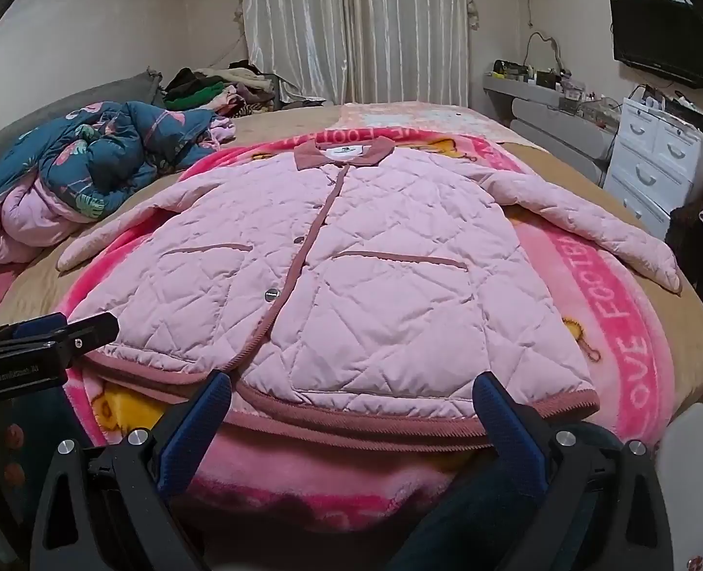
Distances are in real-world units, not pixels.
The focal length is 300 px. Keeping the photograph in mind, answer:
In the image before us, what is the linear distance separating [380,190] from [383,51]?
8.668ft

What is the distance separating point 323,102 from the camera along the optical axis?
94.53 inches

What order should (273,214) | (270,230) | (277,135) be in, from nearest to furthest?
1. (270,230)
2. (273,214)
3. (277,135)

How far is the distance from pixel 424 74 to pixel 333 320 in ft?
9.866

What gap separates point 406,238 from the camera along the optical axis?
35.1 centimetres

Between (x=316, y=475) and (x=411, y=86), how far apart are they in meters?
3.083

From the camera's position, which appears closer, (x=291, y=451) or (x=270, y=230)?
(x=291, y=451)

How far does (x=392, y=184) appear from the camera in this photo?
0.494 metres

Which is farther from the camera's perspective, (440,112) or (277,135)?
(440,112)

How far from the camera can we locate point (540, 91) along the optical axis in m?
1.556

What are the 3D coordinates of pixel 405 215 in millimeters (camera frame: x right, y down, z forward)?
(75, -97, 399)

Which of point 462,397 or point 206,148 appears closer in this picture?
point 462,397

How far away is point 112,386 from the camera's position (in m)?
0.246

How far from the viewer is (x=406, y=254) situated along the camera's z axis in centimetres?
32.0

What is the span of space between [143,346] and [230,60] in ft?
10.348

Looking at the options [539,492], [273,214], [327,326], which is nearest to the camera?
[539,492]

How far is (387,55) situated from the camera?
2.176 metres

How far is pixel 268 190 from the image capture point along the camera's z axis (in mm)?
523

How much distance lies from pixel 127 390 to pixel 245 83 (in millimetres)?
2536

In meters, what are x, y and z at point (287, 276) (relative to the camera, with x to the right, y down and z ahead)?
(-0.067, -0.010, 0.306)

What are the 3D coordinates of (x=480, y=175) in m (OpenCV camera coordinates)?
(0.221, -0.189, 0.453)

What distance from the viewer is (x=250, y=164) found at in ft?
2.131

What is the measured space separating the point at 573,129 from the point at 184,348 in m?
2.033
